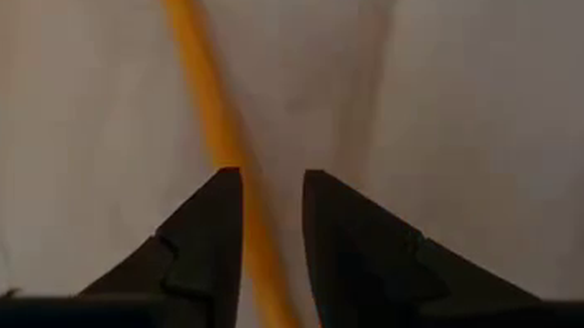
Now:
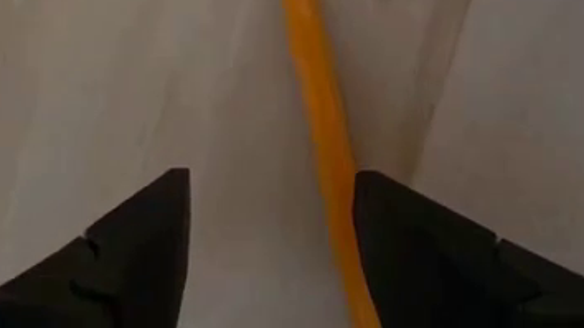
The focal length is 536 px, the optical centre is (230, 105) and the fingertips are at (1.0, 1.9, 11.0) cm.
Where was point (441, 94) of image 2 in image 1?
[364, 170]
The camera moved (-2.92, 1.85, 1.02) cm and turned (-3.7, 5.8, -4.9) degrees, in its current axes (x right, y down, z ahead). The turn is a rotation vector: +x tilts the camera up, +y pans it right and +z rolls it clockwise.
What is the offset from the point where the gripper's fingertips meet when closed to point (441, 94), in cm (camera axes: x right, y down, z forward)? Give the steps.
In image 1: (364, 170)
Lens distortion: small
Without the rotation = (364, 170) rotated by (3.7, -5.8, 4.9) degrees = (303, 143)
Shift in x = 303 − 441 = -138 px
Pixels from centre = 303 − 230 = 73 px
Depth = (focal length × move right − pixels from centre × move ahead) / shift = (536 × (-2.92) − 73 × 1.02) / (-138) = (-1565.12 − 74.46) / (-138) = -1639.58 / (-138) = 11.9 cm
Right of the camera = (x − centre x) × depth / focal length = (441 − 230) × 11.9 / 536 = 4.7 cm
Down from the camera = (y − centre y) × depth / focal length = (94 − 105) × 11.9 / 536 = -0.2 cm
Offset = (right, down, depth) − fingertips = (4.7, -0.2, 11.9) − (1.0, 1.9, 11.0) = (3.7, -2.1, 0.9) cm
Between the fingers? no
